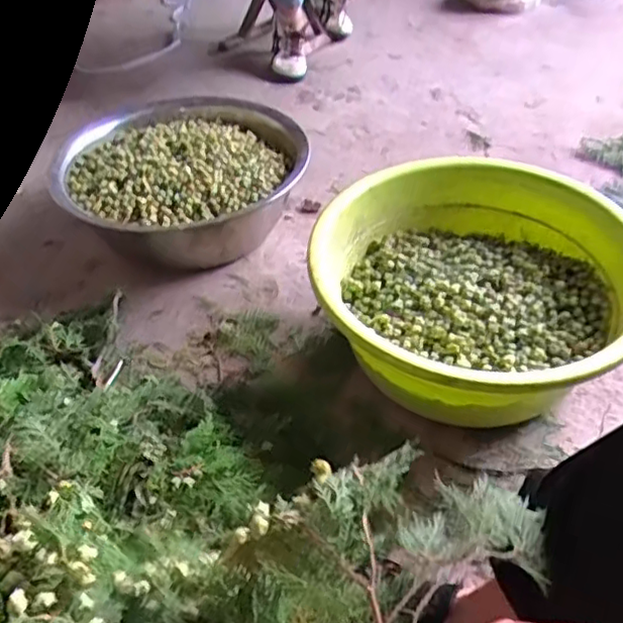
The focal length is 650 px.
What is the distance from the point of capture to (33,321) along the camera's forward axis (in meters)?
1.01

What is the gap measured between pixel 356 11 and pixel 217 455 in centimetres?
156.7

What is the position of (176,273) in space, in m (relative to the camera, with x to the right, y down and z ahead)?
(-0.237, -0.067, 1.133)

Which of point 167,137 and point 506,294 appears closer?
point 506,294

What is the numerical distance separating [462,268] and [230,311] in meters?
0.37

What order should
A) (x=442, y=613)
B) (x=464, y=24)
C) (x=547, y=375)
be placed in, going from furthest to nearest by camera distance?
(x=464, y=24) → (x=547, y=375) → (x=442, y=613)

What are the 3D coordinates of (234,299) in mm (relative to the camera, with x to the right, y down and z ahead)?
(-126, -20, 1065)

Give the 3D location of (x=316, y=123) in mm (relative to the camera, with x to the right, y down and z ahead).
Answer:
(12, -437, 1505)

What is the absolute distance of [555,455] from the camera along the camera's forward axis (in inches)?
33.32

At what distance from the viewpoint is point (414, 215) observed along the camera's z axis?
104.6 cm

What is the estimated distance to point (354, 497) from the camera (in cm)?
43.2

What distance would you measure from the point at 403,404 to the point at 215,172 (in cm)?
51.3

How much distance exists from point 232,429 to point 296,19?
1.15 meters

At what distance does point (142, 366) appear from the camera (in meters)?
0.97

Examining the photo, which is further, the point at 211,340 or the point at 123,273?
the point at 123,273

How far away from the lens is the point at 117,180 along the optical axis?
1.10 metres

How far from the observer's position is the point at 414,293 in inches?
36.35

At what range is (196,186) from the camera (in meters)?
1.08

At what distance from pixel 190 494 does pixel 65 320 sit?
41.3 centimetres

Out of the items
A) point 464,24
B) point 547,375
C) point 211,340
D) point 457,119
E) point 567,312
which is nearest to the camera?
point 547,375

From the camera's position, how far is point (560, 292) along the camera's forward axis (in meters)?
0.91

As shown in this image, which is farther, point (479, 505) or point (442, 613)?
point (442, 613)

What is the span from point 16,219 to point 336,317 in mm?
736
